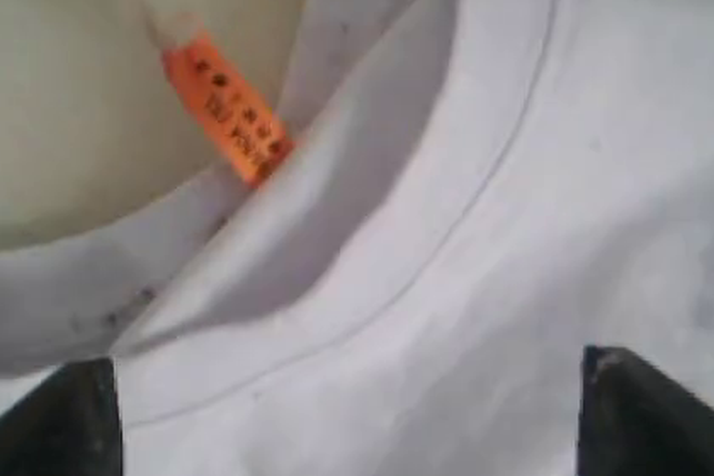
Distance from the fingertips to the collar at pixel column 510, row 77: 9.6 centimetres.
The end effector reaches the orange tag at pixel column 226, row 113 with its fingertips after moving 2.5 centimetres to the left, 2.5 centimetres up and 7.4 centimetres forward.
